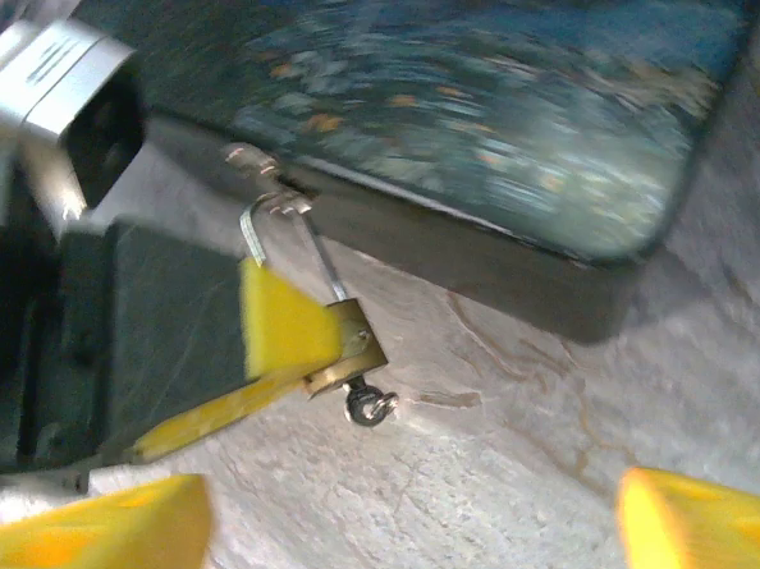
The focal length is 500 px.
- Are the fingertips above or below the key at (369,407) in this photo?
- Below
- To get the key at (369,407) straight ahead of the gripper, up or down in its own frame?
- Down
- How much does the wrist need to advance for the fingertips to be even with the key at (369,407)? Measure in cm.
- 6.8 centimeters
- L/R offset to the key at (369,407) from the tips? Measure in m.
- Left by 0.015 meters
